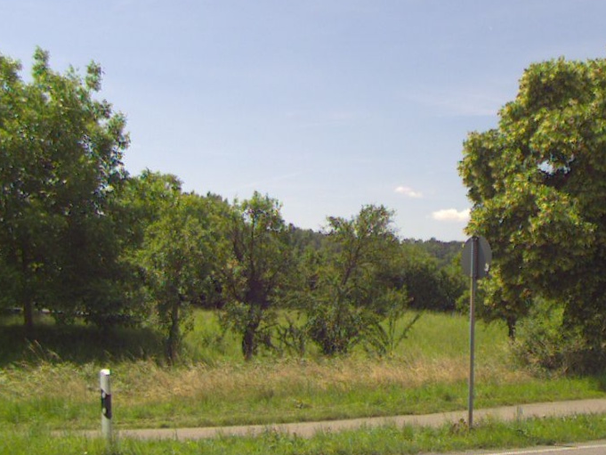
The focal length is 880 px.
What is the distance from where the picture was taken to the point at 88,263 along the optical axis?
28277 millimetres

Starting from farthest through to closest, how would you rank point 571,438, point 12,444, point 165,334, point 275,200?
point 275,200, point 165,334, point 571,438, point 12,444

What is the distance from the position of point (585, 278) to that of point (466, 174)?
182 inches

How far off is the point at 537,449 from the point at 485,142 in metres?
14.5

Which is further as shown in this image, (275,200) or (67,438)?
(275,200)

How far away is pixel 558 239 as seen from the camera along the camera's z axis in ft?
70.2

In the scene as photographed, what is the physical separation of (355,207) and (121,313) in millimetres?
8252

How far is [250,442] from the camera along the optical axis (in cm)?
987

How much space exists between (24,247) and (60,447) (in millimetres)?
19864

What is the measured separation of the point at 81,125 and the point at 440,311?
20.3 metres

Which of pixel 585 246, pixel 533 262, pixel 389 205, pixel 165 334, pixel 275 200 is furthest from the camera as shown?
pixel 389 205

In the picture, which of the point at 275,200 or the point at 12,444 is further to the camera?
the point at 275,200

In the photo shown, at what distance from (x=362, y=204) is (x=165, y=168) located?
2305cm

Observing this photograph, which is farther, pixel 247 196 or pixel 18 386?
pixel 247 196

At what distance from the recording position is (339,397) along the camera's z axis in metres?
16.1

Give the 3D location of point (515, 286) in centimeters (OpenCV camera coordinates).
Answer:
(587, 157, 2414)

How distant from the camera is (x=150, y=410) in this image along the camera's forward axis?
14664 millimetres

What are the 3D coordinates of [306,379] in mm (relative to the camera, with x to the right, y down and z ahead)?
(71, 2825, 16769)

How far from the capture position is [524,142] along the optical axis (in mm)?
24986

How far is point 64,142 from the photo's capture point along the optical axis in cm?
2666

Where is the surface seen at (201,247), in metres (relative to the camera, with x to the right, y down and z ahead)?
(-2.85, 0.55, 24.69)

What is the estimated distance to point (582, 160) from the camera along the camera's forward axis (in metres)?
22.1

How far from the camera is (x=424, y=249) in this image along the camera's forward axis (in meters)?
52.7
